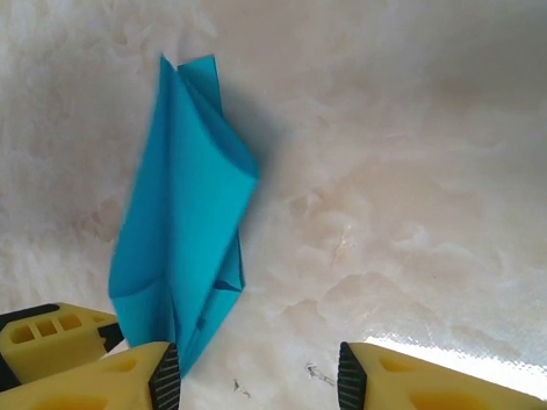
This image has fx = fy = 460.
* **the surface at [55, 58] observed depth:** 28.8 cm
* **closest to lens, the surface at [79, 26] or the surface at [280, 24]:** The surface at [280, 24]
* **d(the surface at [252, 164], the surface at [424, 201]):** 6.6 cm
